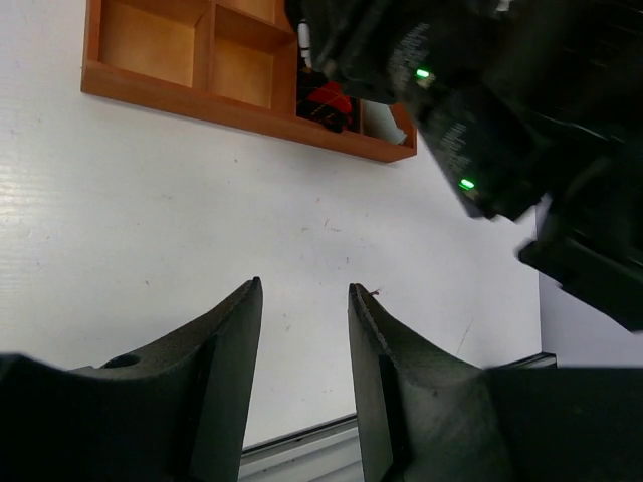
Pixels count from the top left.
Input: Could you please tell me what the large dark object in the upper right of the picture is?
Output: It appears to be part of another robot arm, with small green lights on it.
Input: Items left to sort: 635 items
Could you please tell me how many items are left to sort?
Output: 635 items
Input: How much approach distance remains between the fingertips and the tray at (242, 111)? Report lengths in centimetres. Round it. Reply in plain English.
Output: 23 centimeters along the approach axis.
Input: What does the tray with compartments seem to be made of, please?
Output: It seems to be made of wood.
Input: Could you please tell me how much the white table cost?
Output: I'm sorry, but I can't tell the table's price from a photo.
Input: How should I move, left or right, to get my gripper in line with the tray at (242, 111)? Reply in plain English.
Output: Looks like left.
